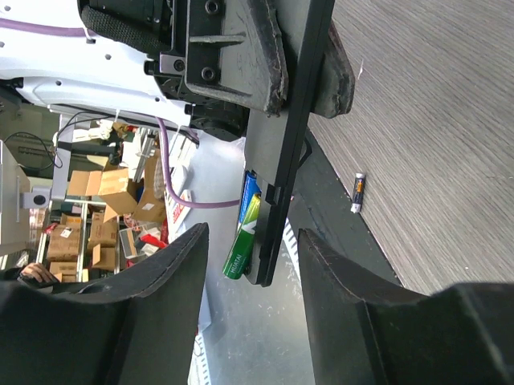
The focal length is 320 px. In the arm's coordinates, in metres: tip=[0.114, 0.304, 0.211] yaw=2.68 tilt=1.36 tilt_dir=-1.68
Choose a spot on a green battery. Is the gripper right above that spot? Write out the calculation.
Green battery: pixel (239, 254)
Going straight down, the gripper lands at: (252, 230)
Offset right in the picture ≈ 0.000 m
Offset up in the picture ≈ -0.011 m
Picture right, in the arm's axes = (cos(yaw), sin(yaw)) = (cos(2.68), sin(2.68)) = (-0.895, 0.445)
Picture up, in the arm's axes = (-sin(yaw), cos(yaw)) = (-0.445, -0.895)
Move = offset right * picture right + offset up * picture up = 0.000 * (-0.895, 0.445) + (-0.011) * (-0.445, -0.895) = (0.005, 0.010) m
Target = tip + move = (0.114, 0.304) + (0.005, 0.010) = (0.119, 0.314) m
Distance to move = sqrt(0.005^2 + 0.010^2) = 0.011 m
Lined up (within 0.02 m)? 0.011 < 0.02, so yes
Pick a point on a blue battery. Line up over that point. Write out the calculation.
Blue battery: pixel (250, 188)
Going straight down, the gripper lands at: (252, 230)
Offset right in the picture ≈ 0.012 m
Offset up in the picture ≈ 0.017 m
Picture right, in the arm's axes = (cos(yaw), sin(yaw)) = (cos(2.68), sin(2.68)) = (-0.895, 0.445)
Picture up, in the arm's axes = (-sin(yaw), cos(yaw)) = (-0.445, -0.895)
Move = offset right * picture right + offset up * picture up = 0.012 * (-0.895, 0.445) + 0.017 * (-0.445, -0.895) = (-0.018, -0.010) m
Target = tip + move = (0.114, 0.304) + (-0.018, -0.010) = (0.096, 0.294) m
Distance to move = sqrt((-0.018)^2 + (-0.010)^2) = 0.021 m
Already lined up (within 0.02 m)? 0.021 >= 0.02, so no
